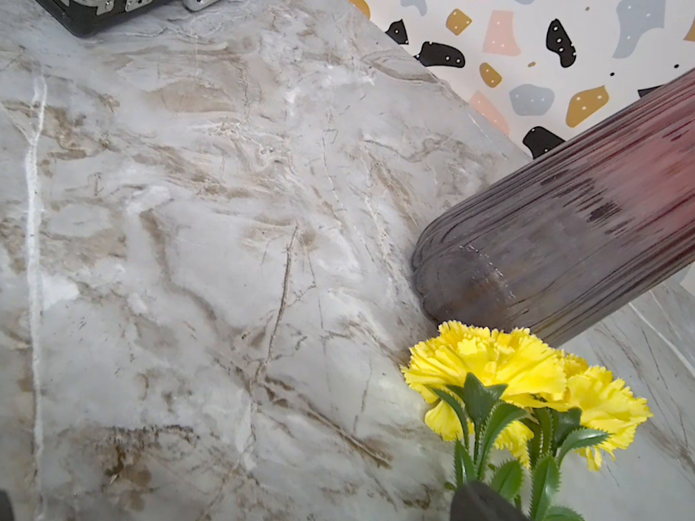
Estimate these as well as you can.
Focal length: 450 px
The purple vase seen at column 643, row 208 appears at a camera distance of 25.5 centimetres.
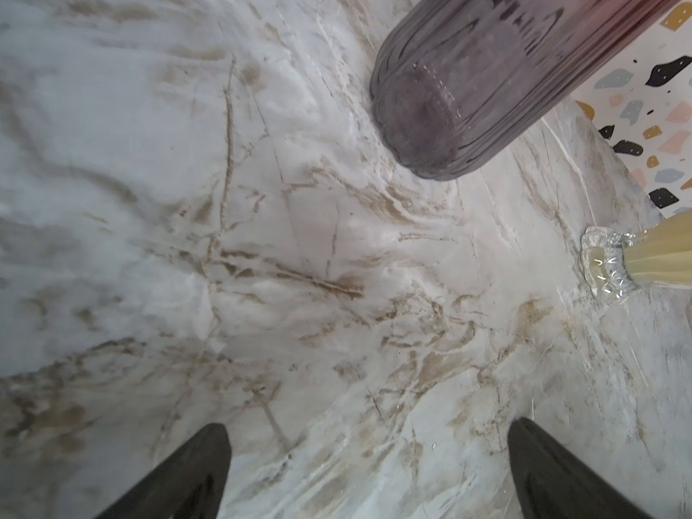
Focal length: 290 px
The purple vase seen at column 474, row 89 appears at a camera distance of 15.5 centimetres.
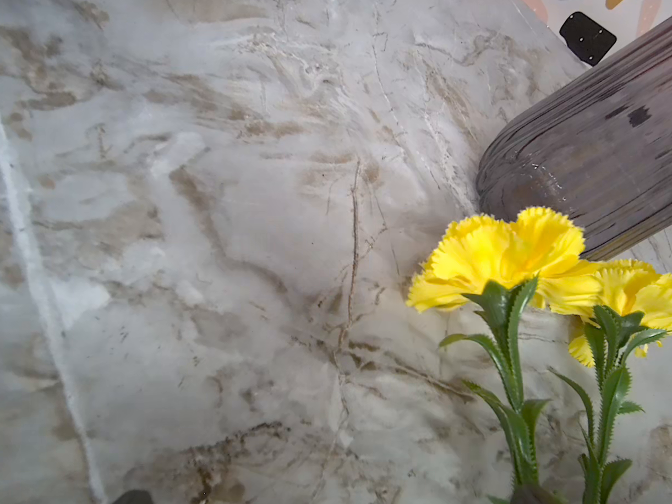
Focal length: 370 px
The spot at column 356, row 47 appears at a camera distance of 24.9 centimetres.
